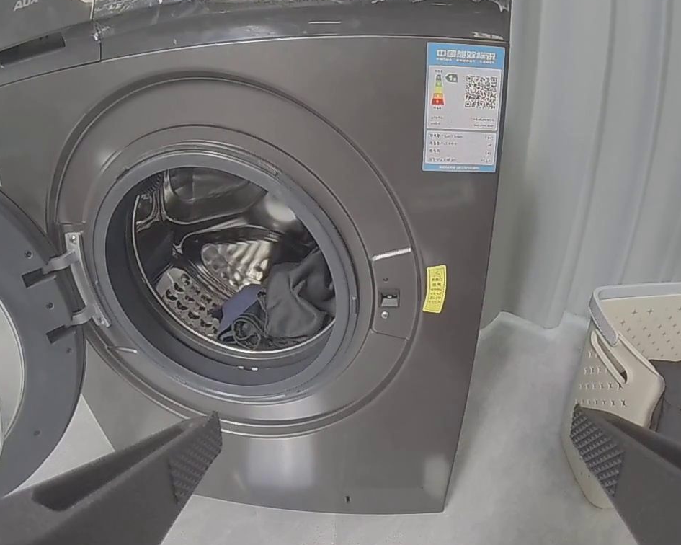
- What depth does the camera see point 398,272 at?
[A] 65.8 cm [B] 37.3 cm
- B
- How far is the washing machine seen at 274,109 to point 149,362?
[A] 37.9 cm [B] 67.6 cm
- A
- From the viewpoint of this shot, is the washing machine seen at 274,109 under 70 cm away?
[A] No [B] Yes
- B
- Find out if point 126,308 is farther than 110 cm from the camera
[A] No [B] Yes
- A
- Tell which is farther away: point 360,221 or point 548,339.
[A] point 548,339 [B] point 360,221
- A
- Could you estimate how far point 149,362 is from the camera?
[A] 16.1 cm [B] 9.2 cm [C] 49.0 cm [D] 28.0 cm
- C
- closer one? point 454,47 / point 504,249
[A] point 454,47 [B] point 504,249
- A
